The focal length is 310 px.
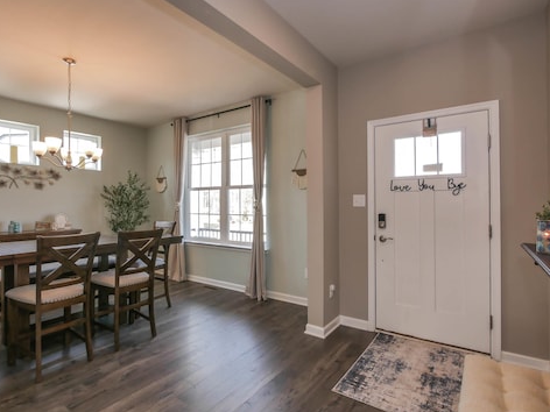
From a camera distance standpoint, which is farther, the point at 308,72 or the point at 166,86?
the point at 166,86

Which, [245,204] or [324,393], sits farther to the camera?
[245,204]

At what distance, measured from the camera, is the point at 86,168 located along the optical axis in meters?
4.84

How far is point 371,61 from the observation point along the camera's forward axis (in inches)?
123

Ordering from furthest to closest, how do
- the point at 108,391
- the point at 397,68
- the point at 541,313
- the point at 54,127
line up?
1. the point at 54,127
2. the point at 397,68
3. the point at 541,313
4. the point at 108,391

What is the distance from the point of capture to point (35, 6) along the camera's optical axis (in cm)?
215

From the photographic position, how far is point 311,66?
280 centimetres

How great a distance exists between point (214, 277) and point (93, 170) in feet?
8.84

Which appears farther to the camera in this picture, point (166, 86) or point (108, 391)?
point (166, 86)

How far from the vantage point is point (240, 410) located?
6.25ft

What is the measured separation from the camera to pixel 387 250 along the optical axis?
3.06 m

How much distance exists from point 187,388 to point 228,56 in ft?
9.57

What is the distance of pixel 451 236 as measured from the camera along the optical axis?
2.79m

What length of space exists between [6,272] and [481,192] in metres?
4.12

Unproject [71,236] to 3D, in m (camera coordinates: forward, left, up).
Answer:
(2.23, 1.54, -0.23)

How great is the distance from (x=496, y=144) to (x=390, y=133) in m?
0.82

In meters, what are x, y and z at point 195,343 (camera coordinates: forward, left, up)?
(2.77, 0.74, -1.26)

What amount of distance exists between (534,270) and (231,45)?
286 centimetres

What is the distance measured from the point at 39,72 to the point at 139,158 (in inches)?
97.0

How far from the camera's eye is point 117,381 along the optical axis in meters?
2.15

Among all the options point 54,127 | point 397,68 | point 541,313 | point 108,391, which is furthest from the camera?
point 54,127

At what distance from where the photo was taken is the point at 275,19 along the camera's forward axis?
2345 mm

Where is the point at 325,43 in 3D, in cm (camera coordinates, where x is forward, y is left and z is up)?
(280, -44, 144)
